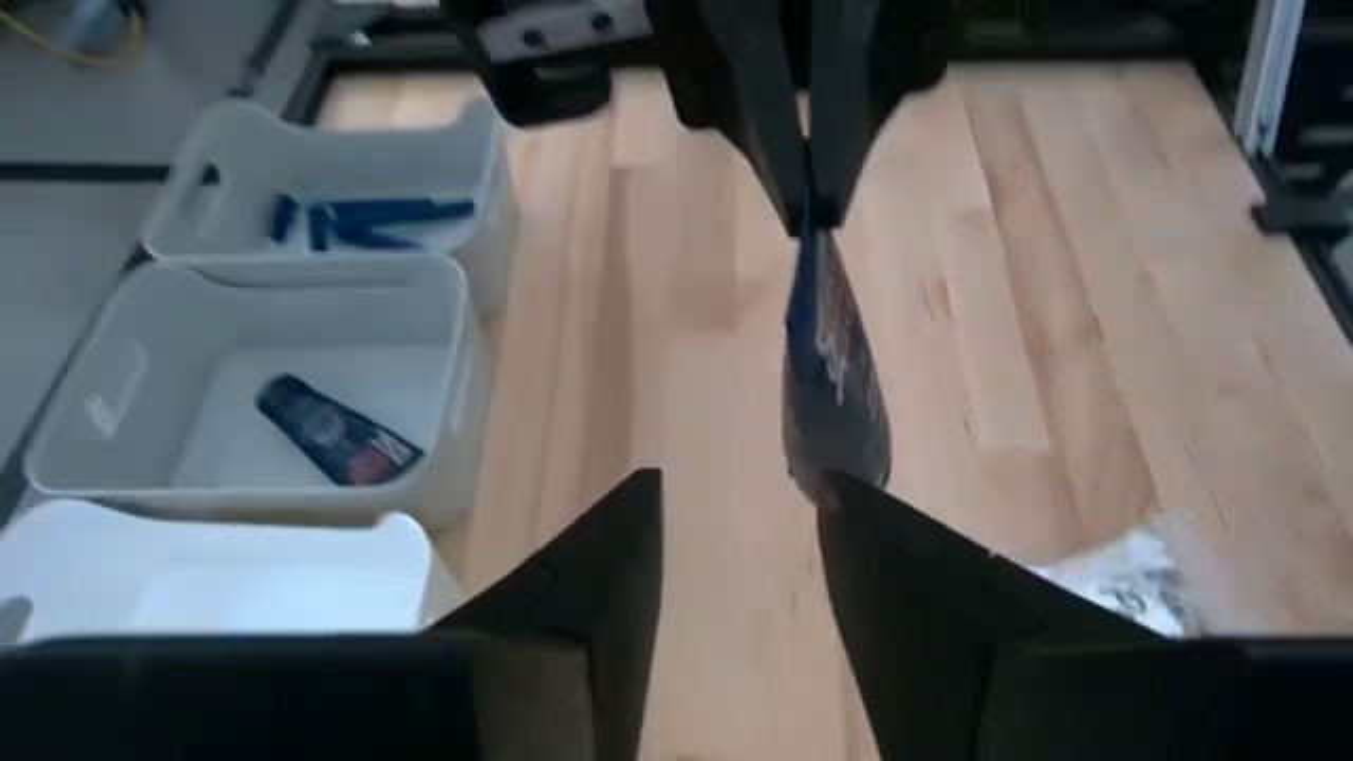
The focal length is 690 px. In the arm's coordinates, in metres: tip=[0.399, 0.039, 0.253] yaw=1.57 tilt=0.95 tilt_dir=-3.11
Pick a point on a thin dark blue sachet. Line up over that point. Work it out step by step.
Thin dark blue sachet: pixel (833, 415)
Going straight down, the gripper lands at: (733, 733)
Gap right in the picture ≈ 0.020 m
Gap up in the picture ≈ 0.028 m
Picture right, in the arm's axes = (cos(yaw), sin(yaw)) = (cos(1.57), sin(1.57)) = (0.001, 1.000)
Picture up, in the arm's axes = (-sin(yaw), cos(yaw)) = (-1.000, 0.001)
Move = gap right × picture right + gap up × picture up = 0.020 × (0.001, 1.000) + 0.028 × (-1.000, 0.001) = (-0.028, 0.020) m
Goal = tip + move = (0.399, 0.039) + (-0.028, 0.020) = (0.371, 0.059) m
Length of the move = √((-0.028)² + 0.020²) = 0.034 m
Lined up already (within 0.02 m)? 0.034 ≥ 0.02, so no
